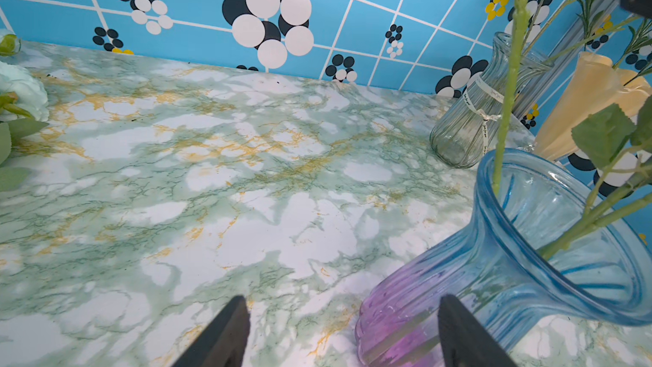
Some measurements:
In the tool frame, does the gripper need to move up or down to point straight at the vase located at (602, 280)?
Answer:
Down
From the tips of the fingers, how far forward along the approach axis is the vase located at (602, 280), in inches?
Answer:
About 2.0 inches
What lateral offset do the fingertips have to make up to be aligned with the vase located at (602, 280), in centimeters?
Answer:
Right by 14.9 centimeters
